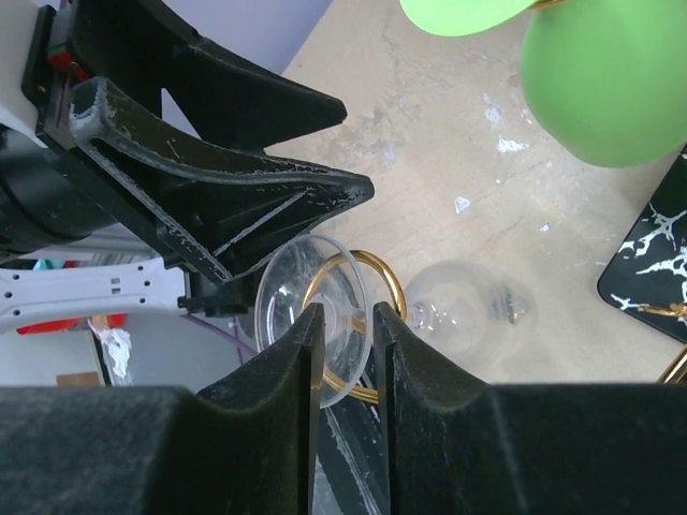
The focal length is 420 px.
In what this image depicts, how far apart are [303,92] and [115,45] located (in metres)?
0.084

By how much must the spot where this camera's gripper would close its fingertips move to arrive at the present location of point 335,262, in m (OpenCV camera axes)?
(-0.005, -0.016, 0.009)

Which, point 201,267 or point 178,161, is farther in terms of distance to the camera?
point 201,267

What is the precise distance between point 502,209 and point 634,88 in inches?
9.04

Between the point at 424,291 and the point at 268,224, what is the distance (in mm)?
286

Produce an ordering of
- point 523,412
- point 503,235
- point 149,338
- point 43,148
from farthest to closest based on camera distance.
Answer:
point 149,338, point 503,235, point 43,148, point 523,412

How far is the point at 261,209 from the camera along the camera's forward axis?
7.16 inches

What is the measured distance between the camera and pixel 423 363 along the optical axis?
0.090 m

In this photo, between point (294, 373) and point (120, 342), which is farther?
point (120, 342)

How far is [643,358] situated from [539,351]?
0.078 meters

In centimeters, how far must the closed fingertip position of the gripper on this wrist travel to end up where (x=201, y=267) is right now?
7.3

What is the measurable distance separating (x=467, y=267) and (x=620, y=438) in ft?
1.315

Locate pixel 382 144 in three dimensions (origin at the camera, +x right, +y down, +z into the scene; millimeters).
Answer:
(37, -139, 491)

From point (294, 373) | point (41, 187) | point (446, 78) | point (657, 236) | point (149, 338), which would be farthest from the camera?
point (149, 338)

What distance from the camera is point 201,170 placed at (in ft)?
0.471

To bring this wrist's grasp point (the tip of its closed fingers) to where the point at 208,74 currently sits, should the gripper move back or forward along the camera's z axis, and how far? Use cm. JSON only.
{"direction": "forward", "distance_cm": 4.2}

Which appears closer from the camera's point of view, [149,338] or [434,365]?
[434,365]

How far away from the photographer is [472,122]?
1.388 feet

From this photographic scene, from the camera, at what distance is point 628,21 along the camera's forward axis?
0.162 metres

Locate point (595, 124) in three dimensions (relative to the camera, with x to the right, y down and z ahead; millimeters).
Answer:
(111, -63, 189)

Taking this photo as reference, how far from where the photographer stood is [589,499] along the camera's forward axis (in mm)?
29

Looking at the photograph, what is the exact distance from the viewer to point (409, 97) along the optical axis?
47.0 centimetres

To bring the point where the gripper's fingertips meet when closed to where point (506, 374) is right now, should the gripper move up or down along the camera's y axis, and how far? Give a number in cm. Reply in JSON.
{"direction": "down", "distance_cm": 8.9}

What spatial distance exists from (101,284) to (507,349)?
40.6cm

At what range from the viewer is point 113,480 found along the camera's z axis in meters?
0.030

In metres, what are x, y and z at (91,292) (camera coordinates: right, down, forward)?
(-0.262, 0.029, 0.421)

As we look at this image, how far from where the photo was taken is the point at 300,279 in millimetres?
171
